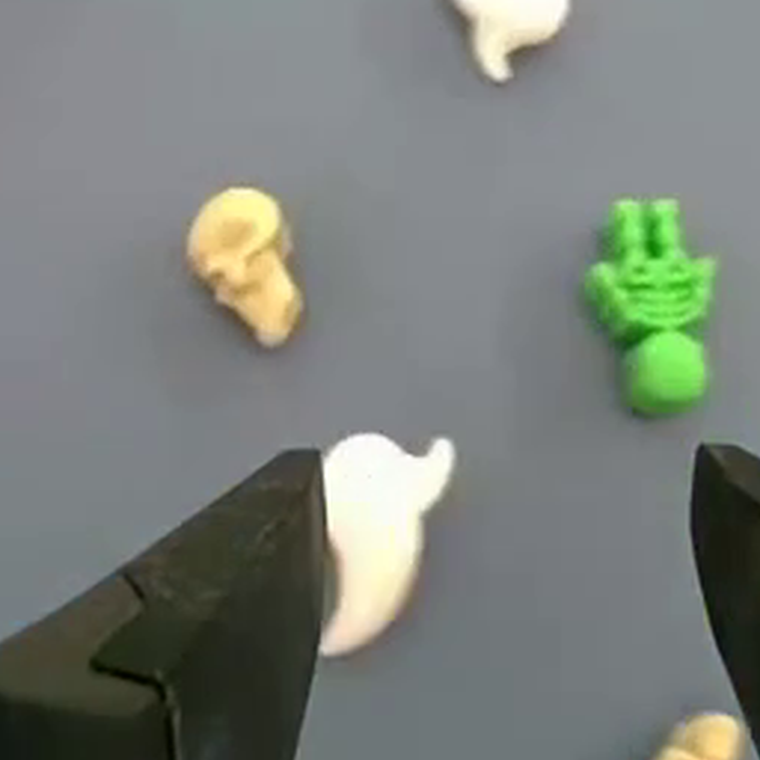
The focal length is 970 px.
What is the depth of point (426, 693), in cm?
14.4
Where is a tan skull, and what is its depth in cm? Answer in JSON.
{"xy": [236, 238], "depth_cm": 14.8}
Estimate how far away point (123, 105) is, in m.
0.164
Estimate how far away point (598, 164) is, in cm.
17.1
